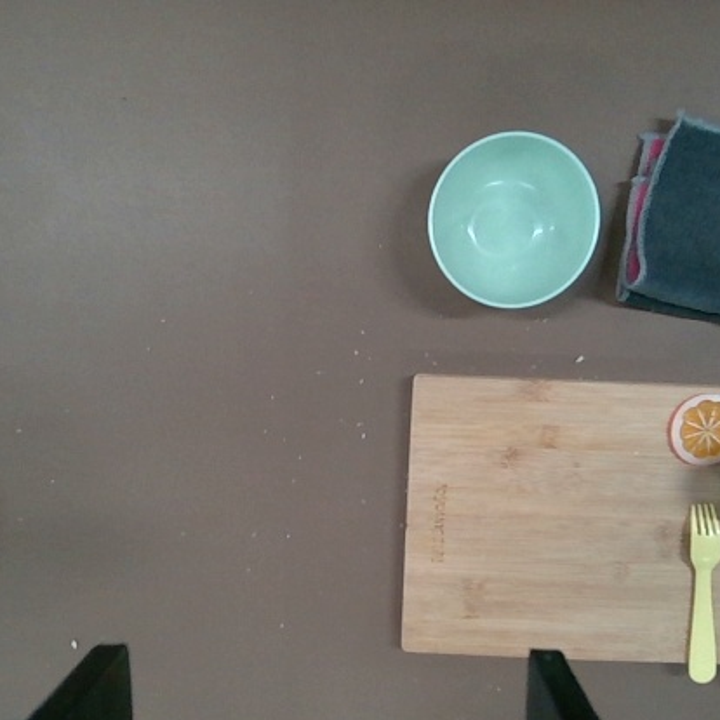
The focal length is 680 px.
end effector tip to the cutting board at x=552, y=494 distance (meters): 0.406
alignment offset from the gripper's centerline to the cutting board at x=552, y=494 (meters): 0.153 right, 0.044 down
